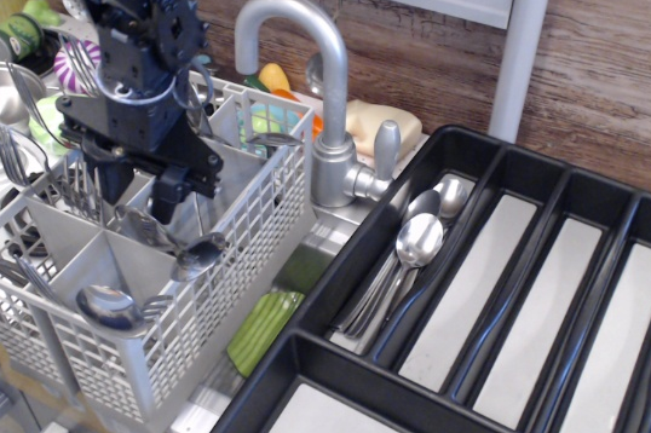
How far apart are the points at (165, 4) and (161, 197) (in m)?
0.140
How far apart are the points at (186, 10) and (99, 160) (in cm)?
12.3
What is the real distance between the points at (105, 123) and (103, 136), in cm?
1.3
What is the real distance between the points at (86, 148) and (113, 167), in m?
0.028
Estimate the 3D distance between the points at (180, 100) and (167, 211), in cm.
6.8
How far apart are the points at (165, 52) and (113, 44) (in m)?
0.028
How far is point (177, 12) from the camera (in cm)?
33.9
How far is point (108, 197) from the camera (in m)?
0.463
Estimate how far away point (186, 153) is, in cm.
41.6
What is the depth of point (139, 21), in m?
0.356
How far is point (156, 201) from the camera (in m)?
0.440
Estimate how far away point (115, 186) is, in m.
0.468
